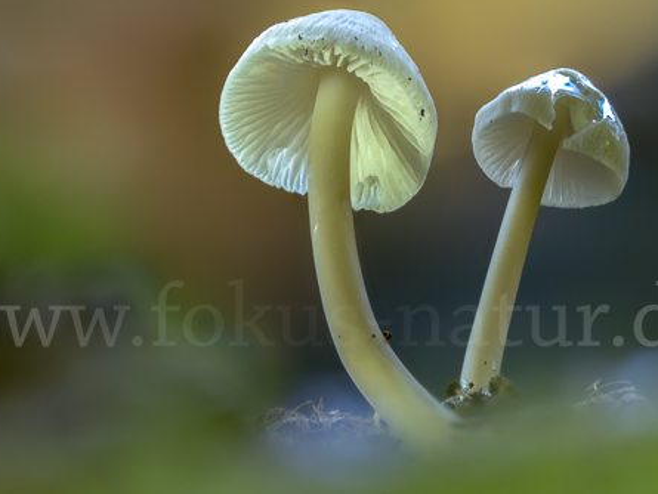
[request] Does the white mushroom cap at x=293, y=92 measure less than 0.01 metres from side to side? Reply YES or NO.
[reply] NO.
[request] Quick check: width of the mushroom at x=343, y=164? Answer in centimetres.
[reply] Approximately 1.8 centimetres.
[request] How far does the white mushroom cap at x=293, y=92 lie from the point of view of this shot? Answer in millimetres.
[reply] Approximately 69 millimetres.
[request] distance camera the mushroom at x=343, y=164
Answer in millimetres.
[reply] Approximately 60 millimetres.
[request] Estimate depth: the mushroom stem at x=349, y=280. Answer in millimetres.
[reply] Approximately 56 millimetres.
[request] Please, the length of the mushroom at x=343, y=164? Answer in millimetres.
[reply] Approximately 41 millimetres.
